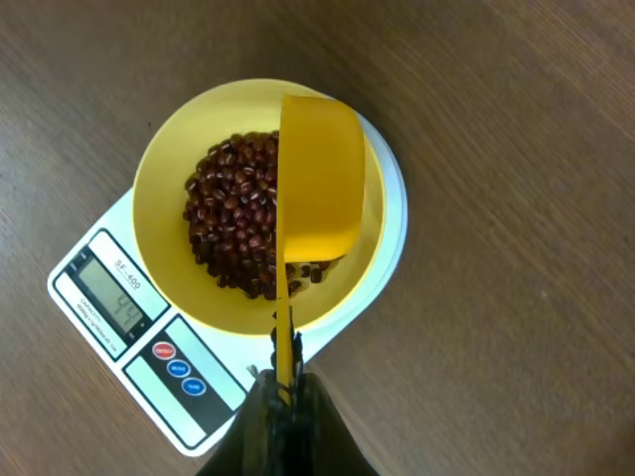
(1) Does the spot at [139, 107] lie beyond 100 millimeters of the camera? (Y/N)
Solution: Y
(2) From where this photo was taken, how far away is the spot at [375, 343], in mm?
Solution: 274 millimeters
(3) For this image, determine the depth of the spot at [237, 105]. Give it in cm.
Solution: 20.7 centimeters
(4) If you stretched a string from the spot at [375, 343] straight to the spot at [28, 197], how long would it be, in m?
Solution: 0.260 meters
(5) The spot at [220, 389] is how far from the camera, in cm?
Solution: 25.7 centimeters
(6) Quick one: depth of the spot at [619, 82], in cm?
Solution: 27.7 centimeters
